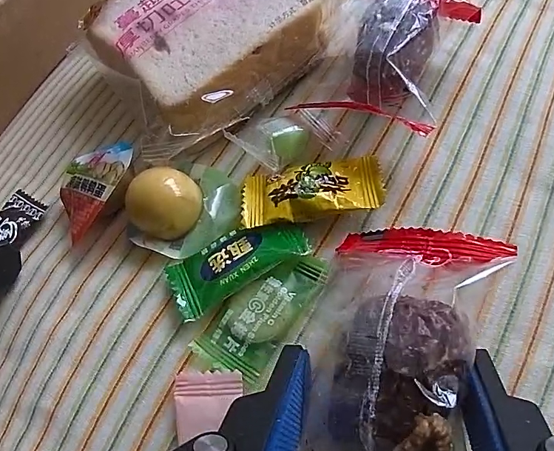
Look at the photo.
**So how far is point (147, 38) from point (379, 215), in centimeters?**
~12.1 cm.

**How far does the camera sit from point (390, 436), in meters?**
~0.093 m.

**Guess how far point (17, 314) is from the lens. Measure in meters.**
~0.165 m.

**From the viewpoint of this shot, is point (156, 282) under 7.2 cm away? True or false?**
False.

